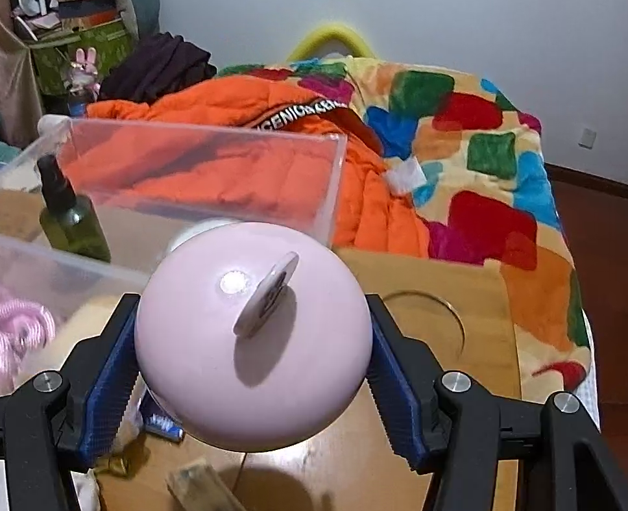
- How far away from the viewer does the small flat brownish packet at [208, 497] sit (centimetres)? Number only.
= 16.4
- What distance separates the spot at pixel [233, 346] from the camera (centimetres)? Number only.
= 8.2
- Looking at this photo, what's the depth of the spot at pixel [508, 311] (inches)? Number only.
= 10.9
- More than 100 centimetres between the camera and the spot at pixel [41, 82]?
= yes
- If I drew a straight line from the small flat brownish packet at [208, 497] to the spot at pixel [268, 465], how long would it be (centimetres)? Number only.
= 3.9
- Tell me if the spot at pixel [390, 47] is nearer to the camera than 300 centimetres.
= yes
